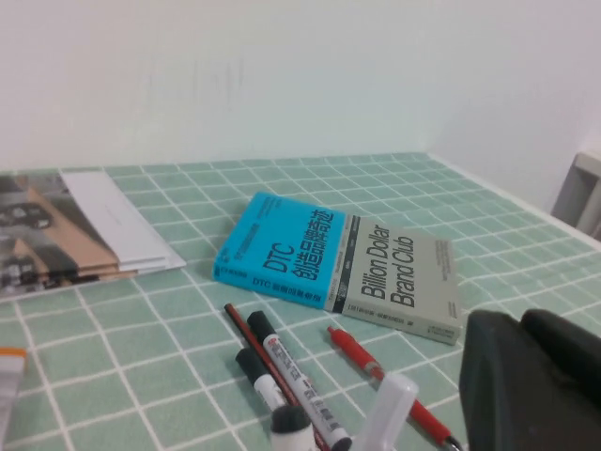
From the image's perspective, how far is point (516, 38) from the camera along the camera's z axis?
0.96 meters

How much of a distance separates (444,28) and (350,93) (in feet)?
0.59

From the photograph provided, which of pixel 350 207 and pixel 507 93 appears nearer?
pixel 350 207

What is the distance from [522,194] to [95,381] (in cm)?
104.9

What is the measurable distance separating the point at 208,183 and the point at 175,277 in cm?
22.7

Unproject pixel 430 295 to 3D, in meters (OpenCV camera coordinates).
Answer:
(0.129, 0.060, 0.540)

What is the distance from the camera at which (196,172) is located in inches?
29.55

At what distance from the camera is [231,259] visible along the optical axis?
52.9 centimetres

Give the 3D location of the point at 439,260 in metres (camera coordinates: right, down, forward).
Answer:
(0.154, 0.031, 0.607)

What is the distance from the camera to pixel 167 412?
1.256ft

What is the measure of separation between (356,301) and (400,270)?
0.269 feet

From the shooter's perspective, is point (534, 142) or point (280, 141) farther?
point (534, 142)

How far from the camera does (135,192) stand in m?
0.66

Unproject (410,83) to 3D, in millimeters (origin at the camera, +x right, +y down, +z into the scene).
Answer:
(185, -237, 911)

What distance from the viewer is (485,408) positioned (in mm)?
99

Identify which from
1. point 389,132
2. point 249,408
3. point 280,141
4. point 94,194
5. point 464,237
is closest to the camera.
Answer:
point 249,408

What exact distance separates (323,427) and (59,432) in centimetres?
16.7

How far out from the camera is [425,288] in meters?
0.55

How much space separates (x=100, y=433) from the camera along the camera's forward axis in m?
0.36

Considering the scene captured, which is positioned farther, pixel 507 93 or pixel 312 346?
pixel 507 93

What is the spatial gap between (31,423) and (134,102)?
440mm

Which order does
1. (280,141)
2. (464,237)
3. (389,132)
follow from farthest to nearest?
(389,132)
(280,141)
(464,237)

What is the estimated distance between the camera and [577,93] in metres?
1.13
